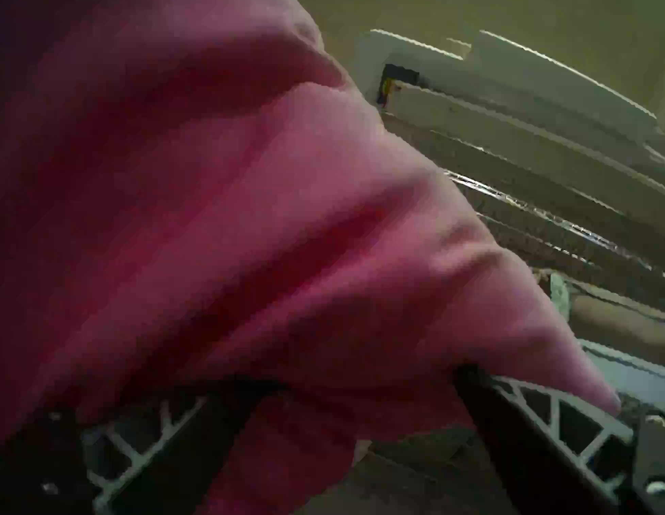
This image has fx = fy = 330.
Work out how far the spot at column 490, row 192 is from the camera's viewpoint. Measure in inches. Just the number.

24.1

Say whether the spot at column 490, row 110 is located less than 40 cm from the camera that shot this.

No.

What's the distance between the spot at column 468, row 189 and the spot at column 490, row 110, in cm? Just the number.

28.7

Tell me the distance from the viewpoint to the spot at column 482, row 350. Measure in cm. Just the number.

9.6

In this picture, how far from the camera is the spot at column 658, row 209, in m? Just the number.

0.668

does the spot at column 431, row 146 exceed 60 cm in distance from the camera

Yes.

